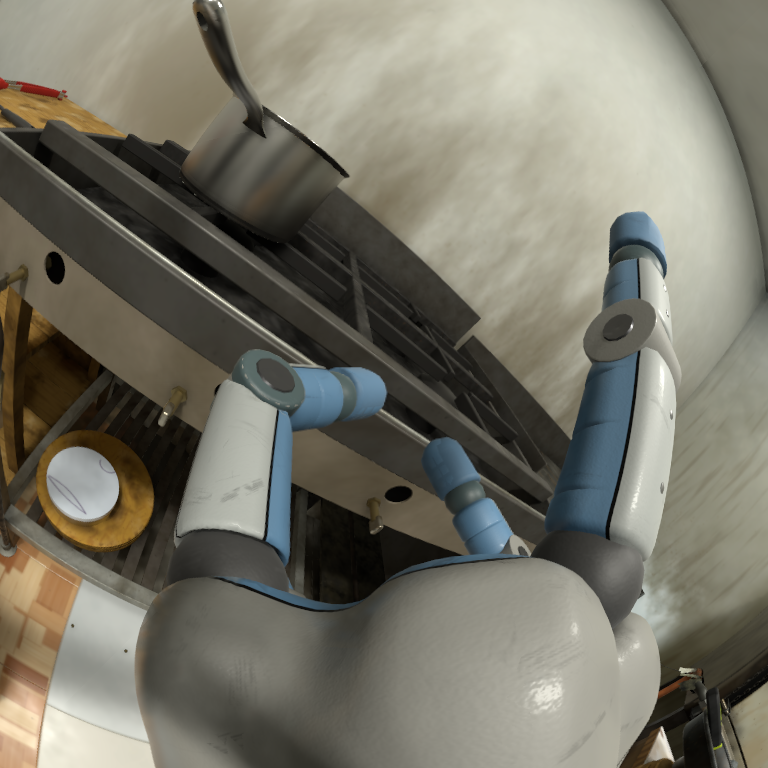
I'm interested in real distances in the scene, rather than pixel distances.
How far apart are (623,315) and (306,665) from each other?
0.089m

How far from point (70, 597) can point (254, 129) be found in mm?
1016

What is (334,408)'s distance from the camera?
10.9cm

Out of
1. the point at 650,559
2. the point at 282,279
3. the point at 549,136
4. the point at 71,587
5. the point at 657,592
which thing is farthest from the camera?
the point at 650,559

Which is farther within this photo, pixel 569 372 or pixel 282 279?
pixel 569 372

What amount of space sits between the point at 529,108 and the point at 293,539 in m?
1.441

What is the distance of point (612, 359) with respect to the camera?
0.061 m

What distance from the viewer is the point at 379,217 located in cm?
77.3

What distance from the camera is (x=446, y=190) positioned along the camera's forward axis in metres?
0.749

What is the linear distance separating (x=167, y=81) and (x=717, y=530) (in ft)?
8.192

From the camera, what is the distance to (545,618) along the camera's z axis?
24 mm

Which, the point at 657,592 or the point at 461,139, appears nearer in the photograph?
the point at 461,139

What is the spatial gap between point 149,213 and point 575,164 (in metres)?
1.026

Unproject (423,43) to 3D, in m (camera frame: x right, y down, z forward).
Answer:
(0.098, -0.844, 0.526)

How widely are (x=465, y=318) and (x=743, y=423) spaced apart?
1557 millimetres

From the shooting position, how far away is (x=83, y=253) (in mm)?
154

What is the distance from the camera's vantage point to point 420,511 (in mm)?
320

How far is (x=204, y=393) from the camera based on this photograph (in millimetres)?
225

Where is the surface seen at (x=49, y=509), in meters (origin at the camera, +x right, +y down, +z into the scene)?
(-0.669, 0.251, 0.401)

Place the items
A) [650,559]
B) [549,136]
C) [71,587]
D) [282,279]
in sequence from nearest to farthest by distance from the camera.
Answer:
[282,279] → [71,587] → [549,136] → [650,559]

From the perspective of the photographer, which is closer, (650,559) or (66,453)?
(66,453)

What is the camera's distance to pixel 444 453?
5.89 inches

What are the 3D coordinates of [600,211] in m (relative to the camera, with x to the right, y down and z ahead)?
(0.665, -0.530, 0.792)
